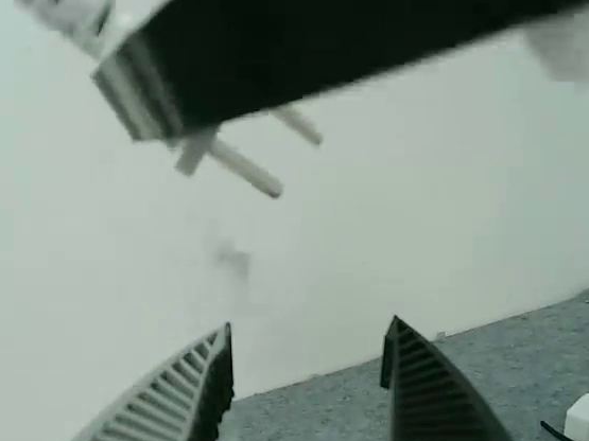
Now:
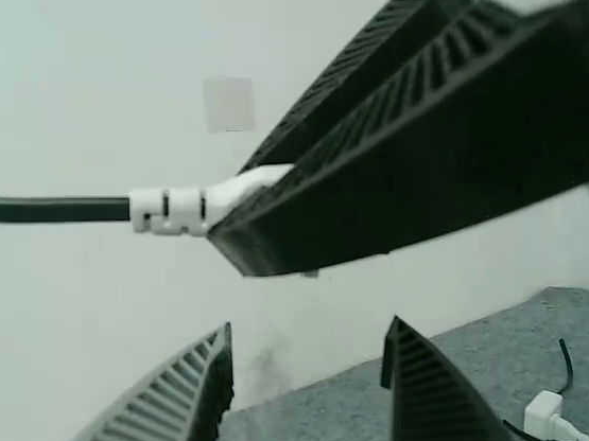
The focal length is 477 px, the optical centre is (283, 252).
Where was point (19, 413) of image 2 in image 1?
[43, 380]
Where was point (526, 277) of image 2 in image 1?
[571, 273]
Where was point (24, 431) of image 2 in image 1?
[48, 399]
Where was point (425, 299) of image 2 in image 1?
[461, 291]
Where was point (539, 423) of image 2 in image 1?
[581, 427]
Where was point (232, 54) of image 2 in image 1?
hidden
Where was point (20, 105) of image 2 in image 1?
[55, 67]
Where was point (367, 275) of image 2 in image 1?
[402, 261]
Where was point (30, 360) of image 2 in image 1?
[56, 328]
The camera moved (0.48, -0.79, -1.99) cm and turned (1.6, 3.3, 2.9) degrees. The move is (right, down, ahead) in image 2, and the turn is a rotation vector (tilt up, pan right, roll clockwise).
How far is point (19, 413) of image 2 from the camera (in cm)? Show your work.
Same point in image 1: (43, 380)
Lens distortion: small
With the camera's turn undone = (43, 380) rotated by (-1.6, -3.3, -2.9) degrees = (13, 412)
Shift in x = 13 - 19 = -6 px, too small to triangulate
Depth ≈ 49.1 cm
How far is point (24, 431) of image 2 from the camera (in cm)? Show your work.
Same point in image 1: (48, 399)
Lens distortion: small
With the camera's turn undone = (48, 399) rotated by (-1.6, -3.3, -2.9) degrees = (19, 431)
Shift in x = 19 - 24 = -5 px, too small to triangulate
Depth ≈ 49.4 cm
